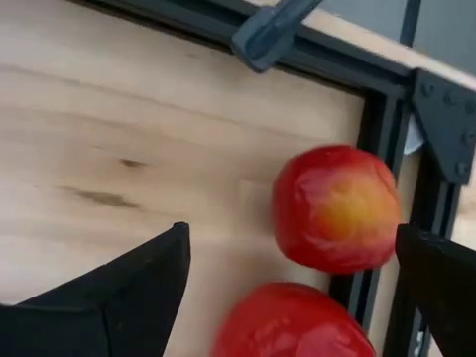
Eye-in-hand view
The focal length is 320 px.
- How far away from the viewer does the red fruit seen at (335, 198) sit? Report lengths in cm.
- 13.9 cm
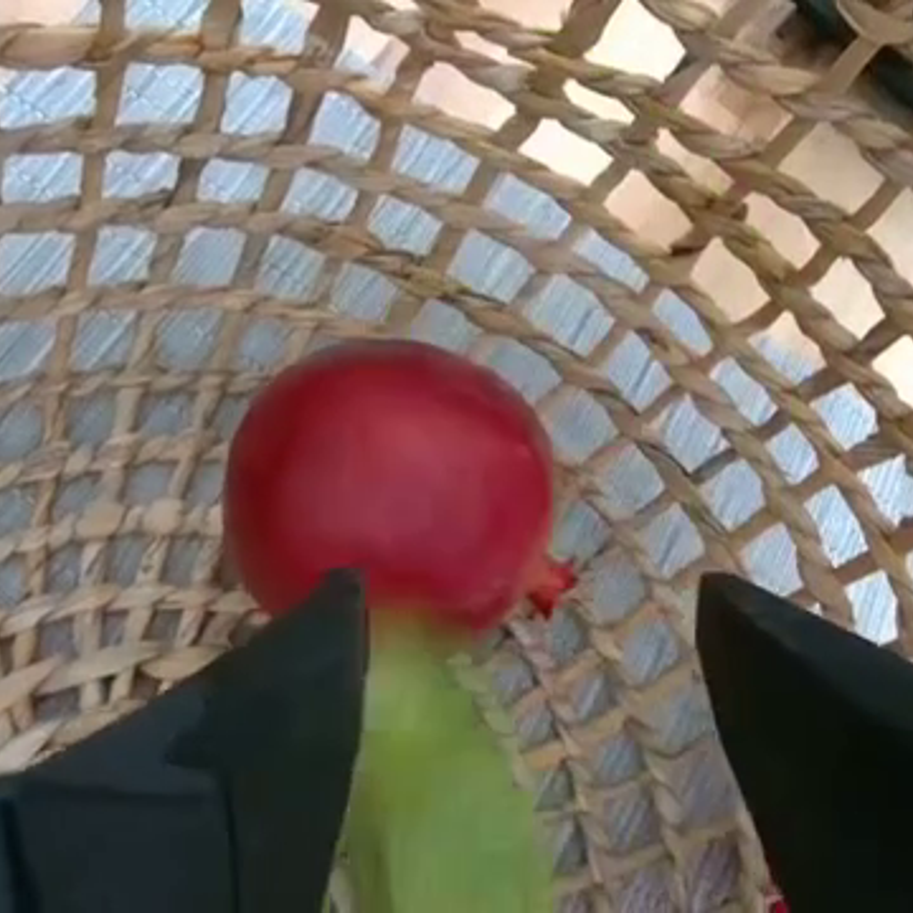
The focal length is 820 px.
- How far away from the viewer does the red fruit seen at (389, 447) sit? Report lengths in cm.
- 18.1 cm
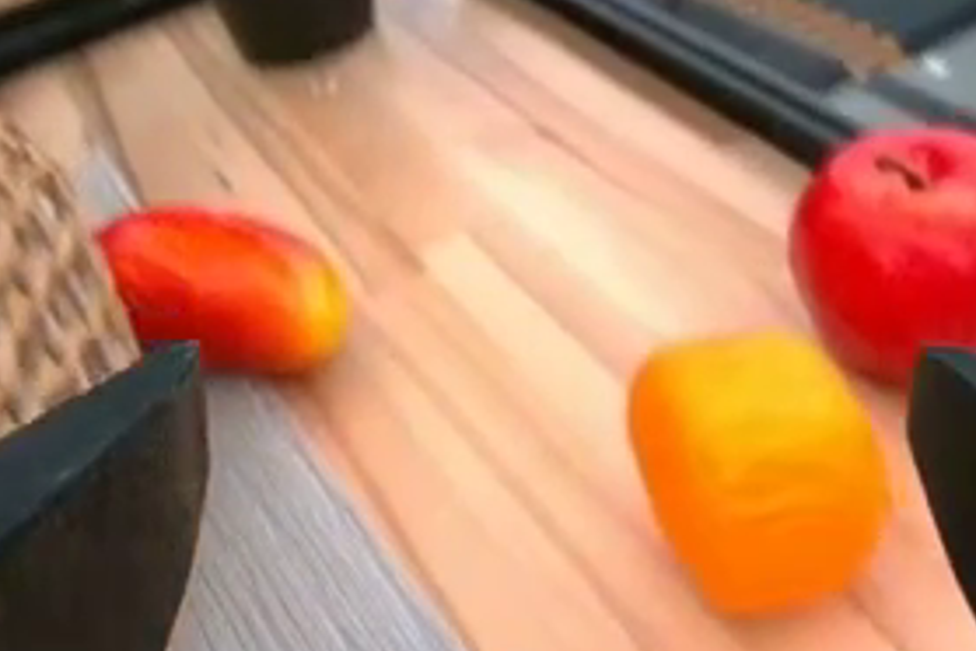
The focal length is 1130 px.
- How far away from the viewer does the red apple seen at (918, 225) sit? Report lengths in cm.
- 33.8 cm
